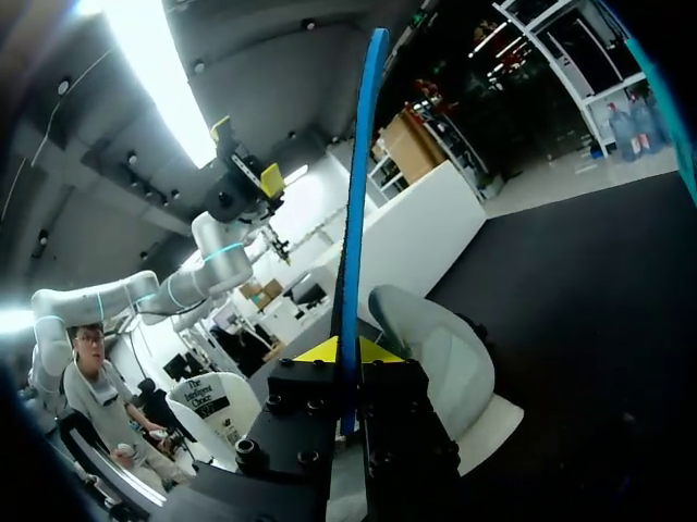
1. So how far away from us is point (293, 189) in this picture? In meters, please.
~4.84 metres
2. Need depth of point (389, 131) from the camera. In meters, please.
~3.19 metres
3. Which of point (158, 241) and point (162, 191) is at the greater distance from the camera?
point (158, 241)
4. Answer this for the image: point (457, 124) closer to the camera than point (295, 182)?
yes
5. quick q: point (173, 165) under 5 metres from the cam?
yes
